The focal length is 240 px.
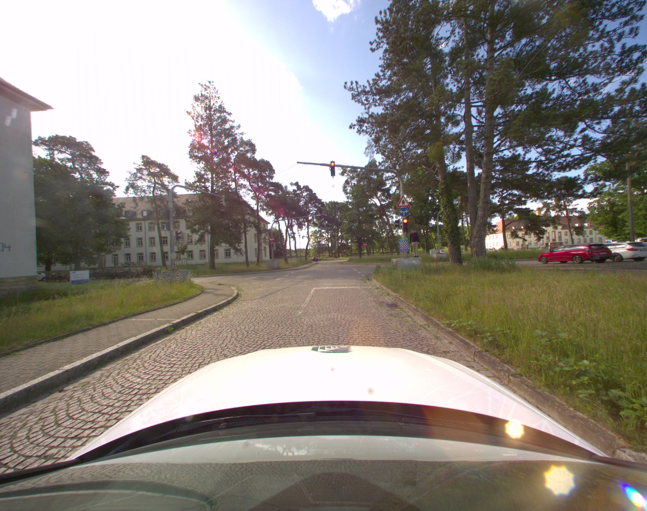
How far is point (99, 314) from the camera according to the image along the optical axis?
20.8 feet

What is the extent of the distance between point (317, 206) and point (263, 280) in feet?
133

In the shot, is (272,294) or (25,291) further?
(25,291)

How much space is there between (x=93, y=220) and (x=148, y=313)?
2747 centimetres

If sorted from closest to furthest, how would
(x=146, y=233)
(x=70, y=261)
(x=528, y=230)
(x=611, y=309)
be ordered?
(x=611, y=309)
(x=70, y=261)
(x=528, y=230)
(x=146, y=233)

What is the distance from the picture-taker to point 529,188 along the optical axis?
16.2 m

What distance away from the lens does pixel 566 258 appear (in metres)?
18.4

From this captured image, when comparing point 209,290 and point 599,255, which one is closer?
point 209,290

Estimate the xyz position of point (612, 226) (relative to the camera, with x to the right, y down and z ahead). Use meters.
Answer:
(90.05, -8.72, 76.65)

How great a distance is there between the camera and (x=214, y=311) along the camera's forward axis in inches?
308

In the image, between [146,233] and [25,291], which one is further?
[146,233]

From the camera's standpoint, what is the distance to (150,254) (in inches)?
2220

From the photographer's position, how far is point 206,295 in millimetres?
10846

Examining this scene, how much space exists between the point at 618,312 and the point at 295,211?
122ft

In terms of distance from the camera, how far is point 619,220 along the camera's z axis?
76.8 m

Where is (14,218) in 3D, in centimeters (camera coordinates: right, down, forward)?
(-1868, -210, 1441)

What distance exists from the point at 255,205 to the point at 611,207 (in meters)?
108

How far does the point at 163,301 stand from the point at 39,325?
131 inches

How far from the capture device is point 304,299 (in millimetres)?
8605

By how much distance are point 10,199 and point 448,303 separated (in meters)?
23.7

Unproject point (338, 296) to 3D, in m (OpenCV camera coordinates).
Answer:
(0.40, 1.54, 8.83)

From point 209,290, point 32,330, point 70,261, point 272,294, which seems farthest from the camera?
point 70,261

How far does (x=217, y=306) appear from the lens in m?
8.18
